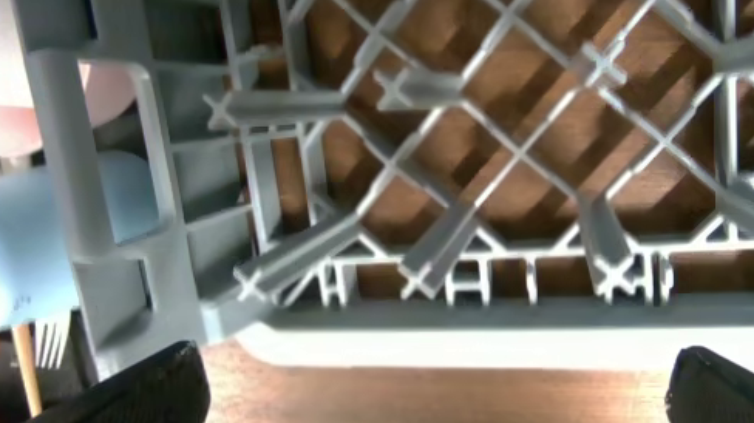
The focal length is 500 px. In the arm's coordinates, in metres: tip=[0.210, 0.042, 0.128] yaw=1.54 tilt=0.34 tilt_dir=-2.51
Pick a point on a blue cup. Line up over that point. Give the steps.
Blue cup: pixel (27, 250)
Going straight down, the gripper lands at: (504, 218)
Gap right in the image ≈ -0.178 m
Gap up in the image ≈ -0.006 m
Image right, in the arm's axes = (cos(yaw), sin(yaw)) = (cos(1.54), sin(1.54)) = (0.031, 1.000)
Image up, in the arm's axes = (-sin(yaw), cos(yaw)) = (-1.000, 0.031)
Move = gap right * image right + gap up * image up = -0.178 * (0.031, 1.000) + (-0.006) * (-1.000, 0.031) = (0.000, -0.178) m
Goal = tip + move = (0.210, 0.042) + (0.000, -0.178) = (0.210, -0.136) m
Distance to move = sqrt(0.000^2 + (-0.178)^2) = 0.178 m
Lined up already (within 0.02 m)? 0.178 >= 0.02, so no
